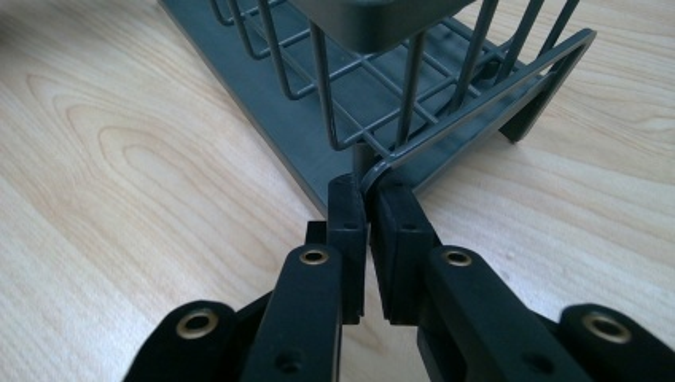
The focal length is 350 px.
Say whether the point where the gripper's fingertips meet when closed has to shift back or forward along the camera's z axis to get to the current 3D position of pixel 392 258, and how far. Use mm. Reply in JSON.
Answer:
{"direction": "back", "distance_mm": 36}

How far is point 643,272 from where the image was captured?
0.422 ft

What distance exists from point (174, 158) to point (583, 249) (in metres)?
0.183

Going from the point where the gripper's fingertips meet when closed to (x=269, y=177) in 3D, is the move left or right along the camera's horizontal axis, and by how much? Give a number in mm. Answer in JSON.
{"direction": "left", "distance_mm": 40}

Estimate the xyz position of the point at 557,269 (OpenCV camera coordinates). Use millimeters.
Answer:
(84, 30, 131)

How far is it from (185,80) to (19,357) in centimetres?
14.4

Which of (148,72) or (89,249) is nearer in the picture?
(89,249)

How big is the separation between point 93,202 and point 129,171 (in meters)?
0.021

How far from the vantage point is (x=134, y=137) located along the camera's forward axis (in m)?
0.177

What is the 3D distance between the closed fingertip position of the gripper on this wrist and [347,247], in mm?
36

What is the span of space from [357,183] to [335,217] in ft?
0.068

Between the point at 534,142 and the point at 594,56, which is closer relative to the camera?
the point at 534,142

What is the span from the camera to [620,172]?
0.489ft

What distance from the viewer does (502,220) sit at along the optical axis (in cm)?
14.2

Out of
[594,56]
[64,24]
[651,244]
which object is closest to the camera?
[651,244]

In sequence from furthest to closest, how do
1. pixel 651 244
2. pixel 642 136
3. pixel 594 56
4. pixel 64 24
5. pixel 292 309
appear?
pixel 64 24 > pixel 594 56 > pixel 642 136 > pixel 651 244 > pixel 292 309

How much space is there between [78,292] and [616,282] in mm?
209

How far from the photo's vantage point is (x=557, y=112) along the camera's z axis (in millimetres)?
167

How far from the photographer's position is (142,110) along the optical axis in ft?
0.608

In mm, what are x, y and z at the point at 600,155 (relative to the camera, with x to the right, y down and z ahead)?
(118, -16, 154)

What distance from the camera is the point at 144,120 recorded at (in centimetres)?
18.2

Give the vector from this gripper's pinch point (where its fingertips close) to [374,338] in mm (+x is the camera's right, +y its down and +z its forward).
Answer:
(5, 46, 10)

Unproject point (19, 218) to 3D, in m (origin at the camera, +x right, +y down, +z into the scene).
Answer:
(-0.146, 0.013, 0.158)

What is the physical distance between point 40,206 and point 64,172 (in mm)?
19

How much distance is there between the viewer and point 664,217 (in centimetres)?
13.9

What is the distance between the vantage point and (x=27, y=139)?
0.181 metres

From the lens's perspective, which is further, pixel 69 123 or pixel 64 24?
pixel 64 24
